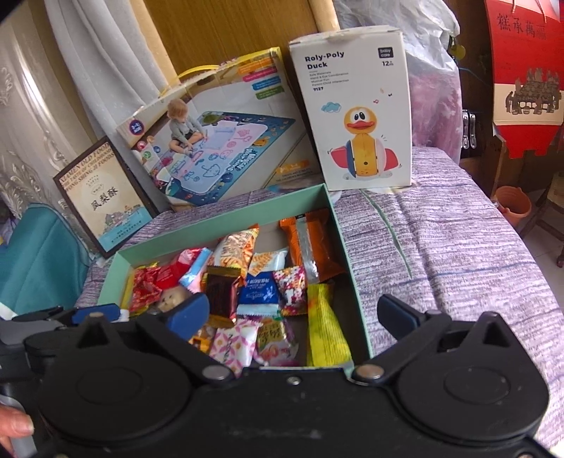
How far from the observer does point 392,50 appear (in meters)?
0.233

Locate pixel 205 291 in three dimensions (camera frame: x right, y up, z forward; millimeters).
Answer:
(-105, -72, 301)

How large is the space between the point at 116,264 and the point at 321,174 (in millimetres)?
401

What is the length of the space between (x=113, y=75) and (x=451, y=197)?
0.605m

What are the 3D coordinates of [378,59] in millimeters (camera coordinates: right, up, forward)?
(100, 202, 245)

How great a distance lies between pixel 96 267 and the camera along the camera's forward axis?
1.579 ft

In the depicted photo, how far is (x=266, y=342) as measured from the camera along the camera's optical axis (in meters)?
0.260

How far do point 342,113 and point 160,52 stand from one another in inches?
12.89

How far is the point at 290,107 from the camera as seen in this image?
0.371m

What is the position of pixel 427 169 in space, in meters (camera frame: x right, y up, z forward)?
(0.236, 0.110, 0.406)

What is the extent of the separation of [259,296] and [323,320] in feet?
0.317

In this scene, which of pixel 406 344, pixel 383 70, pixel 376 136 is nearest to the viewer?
pixel 406 344

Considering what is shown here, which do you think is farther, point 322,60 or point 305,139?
point 305,139

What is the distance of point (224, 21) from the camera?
0.307 metres

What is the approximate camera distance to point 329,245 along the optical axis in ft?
1.036

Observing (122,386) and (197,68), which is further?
(197,68)

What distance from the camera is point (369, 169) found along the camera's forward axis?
37.0 centimetres

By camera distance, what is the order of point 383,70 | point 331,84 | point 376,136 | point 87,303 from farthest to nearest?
1. point 87,303
2. point 376,136
3. point 331,84
4. point 383,70

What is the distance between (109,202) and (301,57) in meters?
0.468

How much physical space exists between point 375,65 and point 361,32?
0.144 ft

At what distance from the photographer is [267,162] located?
442mm

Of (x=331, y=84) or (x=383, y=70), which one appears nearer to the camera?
(x=383, y=70)

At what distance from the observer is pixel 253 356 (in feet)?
0.838
